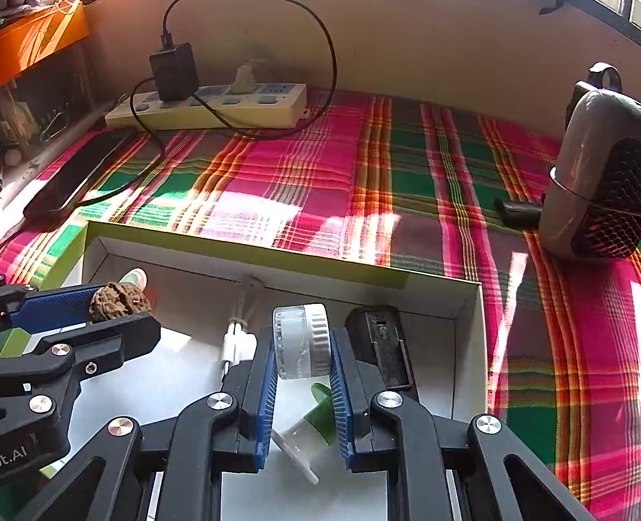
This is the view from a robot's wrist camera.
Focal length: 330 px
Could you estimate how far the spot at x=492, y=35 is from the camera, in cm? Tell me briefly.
Roughly 28.2 cm.
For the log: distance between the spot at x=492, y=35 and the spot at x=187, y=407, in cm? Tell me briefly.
Just about 44.5 cm.
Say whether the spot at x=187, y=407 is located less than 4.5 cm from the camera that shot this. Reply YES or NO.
NO.
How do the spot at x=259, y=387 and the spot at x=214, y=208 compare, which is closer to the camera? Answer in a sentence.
It's the spot at x=259, y=387.
